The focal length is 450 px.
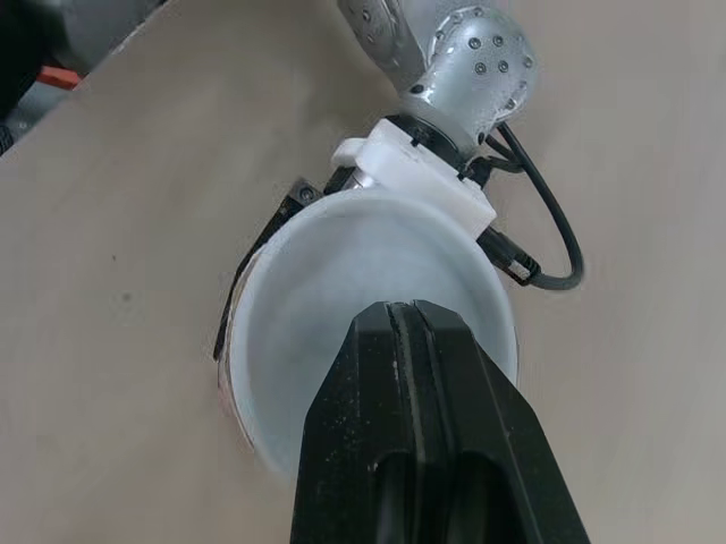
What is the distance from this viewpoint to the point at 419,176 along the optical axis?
0.16 meters

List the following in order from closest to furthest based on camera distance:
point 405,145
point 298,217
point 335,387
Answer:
1. point 335,387
2. point 298,217
3. point 405,145

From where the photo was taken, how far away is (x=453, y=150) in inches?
7.72

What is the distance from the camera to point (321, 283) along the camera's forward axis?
104 mm

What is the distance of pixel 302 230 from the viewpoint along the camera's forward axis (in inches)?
3.75

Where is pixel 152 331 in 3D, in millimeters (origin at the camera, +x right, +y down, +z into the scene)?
(-100, 28, 207)

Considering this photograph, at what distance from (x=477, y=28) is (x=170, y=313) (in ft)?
0.64

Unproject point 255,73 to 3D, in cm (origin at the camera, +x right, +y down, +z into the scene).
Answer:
(-5.9, -10.8, 23.9)

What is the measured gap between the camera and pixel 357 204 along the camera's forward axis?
10.1cm

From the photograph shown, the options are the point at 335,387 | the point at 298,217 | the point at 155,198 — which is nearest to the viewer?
the point at 335,387

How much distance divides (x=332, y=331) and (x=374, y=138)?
0.08 meters

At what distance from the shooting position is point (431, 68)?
0.20m

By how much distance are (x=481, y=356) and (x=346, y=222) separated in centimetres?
4.7

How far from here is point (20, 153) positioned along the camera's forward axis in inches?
7.69

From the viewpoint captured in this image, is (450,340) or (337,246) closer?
(450,340)

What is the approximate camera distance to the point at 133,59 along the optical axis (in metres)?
0.22

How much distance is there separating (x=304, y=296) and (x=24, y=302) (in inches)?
6.32

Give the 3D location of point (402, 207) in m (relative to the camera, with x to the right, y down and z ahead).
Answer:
(0.009, -0.015, 0.105)

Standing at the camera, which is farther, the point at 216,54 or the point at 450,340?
the point at 216,54

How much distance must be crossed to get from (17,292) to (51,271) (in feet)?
0.05

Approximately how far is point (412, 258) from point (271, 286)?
36 mm

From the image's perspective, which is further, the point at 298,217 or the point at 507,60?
the point at 507,60

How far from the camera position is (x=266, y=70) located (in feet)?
0.79
